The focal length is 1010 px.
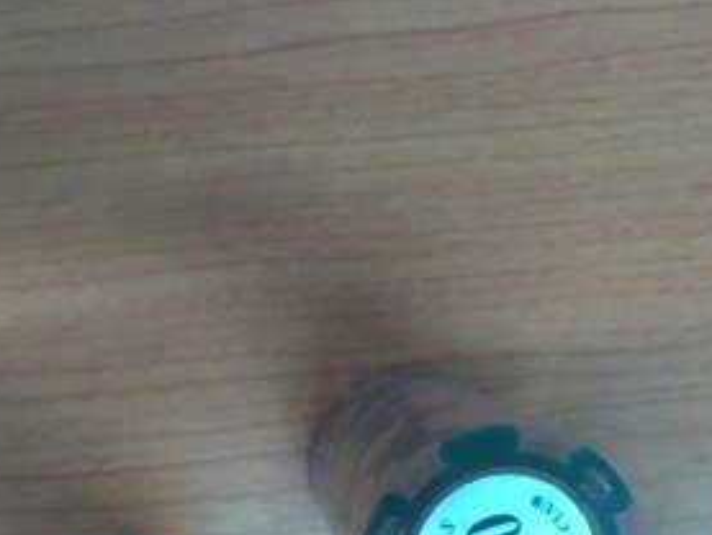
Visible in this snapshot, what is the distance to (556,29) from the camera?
0.702ft

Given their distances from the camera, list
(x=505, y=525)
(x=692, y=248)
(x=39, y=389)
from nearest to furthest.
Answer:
(x=505, y=525) < (x=39, y=389) < (x=692, y=248)

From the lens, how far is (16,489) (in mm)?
193

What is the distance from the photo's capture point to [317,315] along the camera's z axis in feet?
0.670

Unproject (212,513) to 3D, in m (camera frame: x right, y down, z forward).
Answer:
(-0.029, 0.050, 0.199)

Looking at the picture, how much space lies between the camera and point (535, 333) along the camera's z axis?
212 mm

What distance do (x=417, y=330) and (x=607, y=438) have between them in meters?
0.046

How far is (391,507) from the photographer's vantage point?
138 mm

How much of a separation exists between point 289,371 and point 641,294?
73 mm

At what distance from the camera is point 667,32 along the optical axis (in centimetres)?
21.8

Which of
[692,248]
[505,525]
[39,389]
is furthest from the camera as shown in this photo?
[692,248]

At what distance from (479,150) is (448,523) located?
0.093m

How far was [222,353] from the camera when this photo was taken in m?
0.201

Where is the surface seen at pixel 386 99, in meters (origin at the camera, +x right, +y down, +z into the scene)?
(0.005, -0.033, 0.208)

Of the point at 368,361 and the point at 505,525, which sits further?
the point at 368,361

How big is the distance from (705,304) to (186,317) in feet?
0.346

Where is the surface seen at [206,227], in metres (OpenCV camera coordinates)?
(-0.030, -0.008, 0.201)

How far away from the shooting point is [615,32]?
216 mm

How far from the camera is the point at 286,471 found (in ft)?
0.664

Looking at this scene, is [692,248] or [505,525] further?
[692,248]

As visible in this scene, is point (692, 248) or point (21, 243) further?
point (692, 248)

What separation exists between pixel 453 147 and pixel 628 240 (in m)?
0.040
